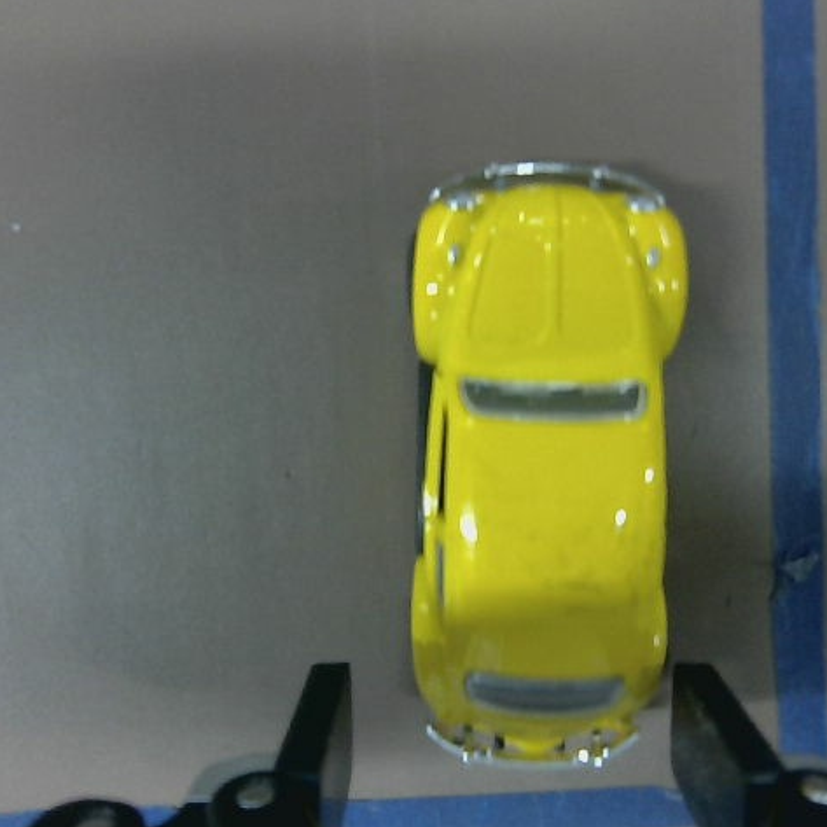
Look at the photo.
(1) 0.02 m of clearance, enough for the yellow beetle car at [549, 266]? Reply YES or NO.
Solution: NO.
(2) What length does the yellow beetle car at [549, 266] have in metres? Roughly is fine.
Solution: About 0.11 m.
